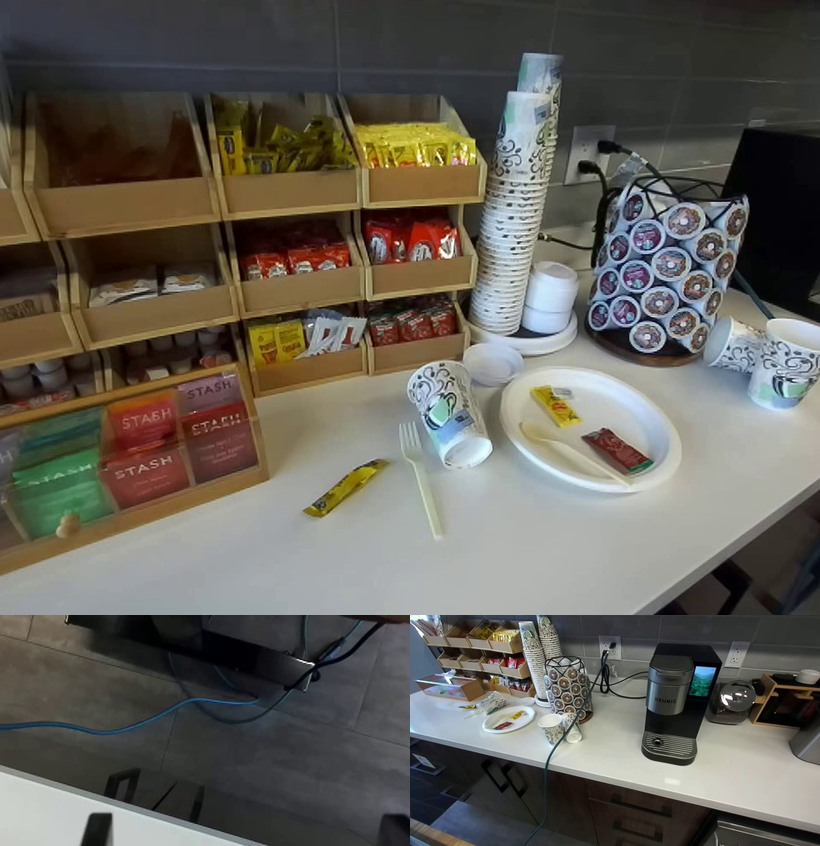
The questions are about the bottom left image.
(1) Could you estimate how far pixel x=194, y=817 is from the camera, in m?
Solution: Around 1.433 m.
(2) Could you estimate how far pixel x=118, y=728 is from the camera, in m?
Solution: Around 1.425 m.
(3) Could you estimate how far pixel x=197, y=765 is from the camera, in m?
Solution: Around 1.437 m.
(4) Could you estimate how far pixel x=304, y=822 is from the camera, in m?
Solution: Around 1.432 m.
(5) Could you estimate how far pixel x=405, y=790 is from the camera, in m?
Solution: Around 1.431 m.
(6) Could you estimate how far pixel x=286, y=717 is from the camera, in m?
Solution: Around 1.439 m.
